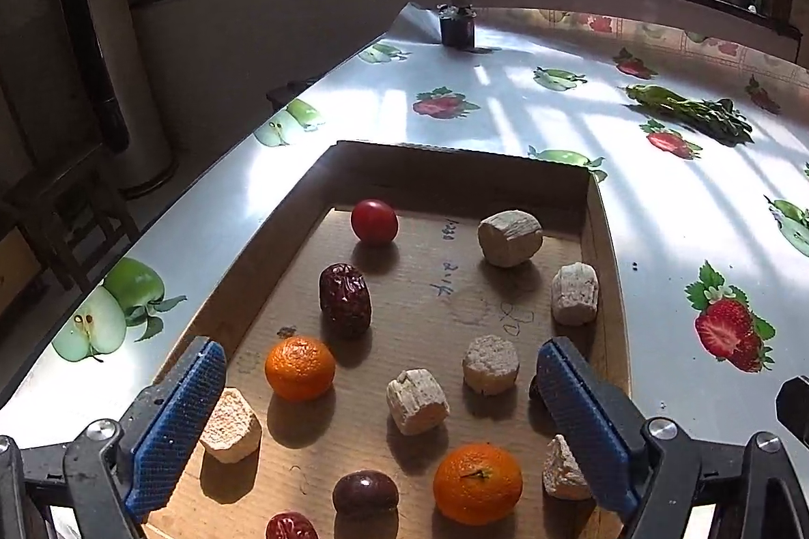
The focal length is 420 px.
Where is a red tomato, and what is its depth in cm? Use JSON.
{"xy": [374, 220], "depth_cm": 27.0}
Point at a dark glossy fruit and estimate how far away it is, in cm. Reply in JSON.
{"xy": [366, 491], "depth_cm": 14.2}
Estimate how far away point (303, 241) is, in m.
0.296
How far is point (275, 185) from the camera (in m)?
0.352
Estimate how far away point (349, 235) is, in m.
0.297
